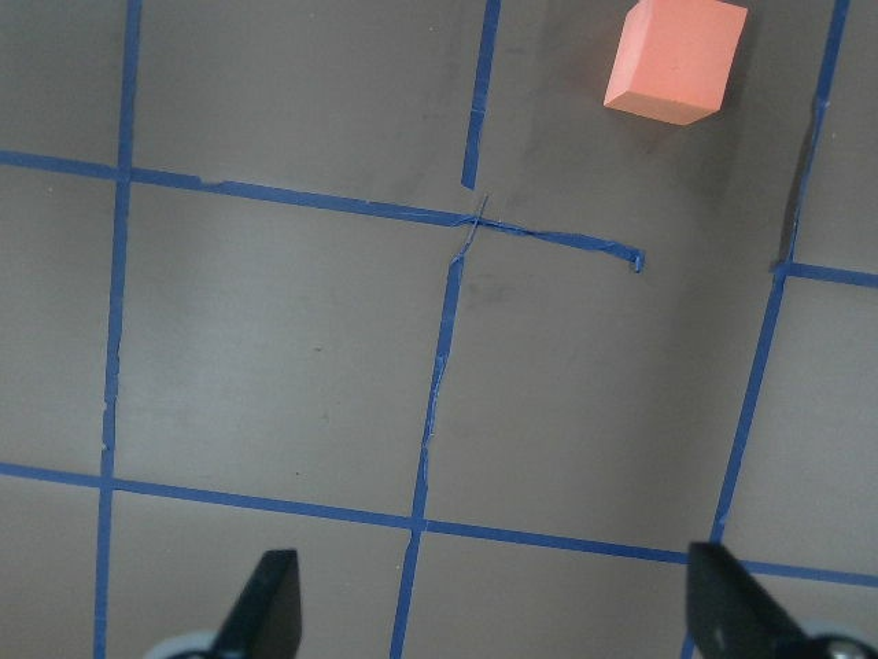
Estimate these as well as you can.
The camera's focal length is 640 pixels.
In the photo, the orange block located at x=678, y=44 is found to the right of the gripper.
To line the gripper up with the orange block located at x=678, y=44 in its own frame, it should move 0.128 m to the right and 0.206 m up.
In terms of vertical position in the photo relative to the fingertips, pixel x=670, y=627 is further down.
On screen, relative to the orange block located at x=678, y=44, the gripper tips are lower.
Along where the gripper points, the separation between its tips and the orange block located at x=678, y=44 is 0.247 m.
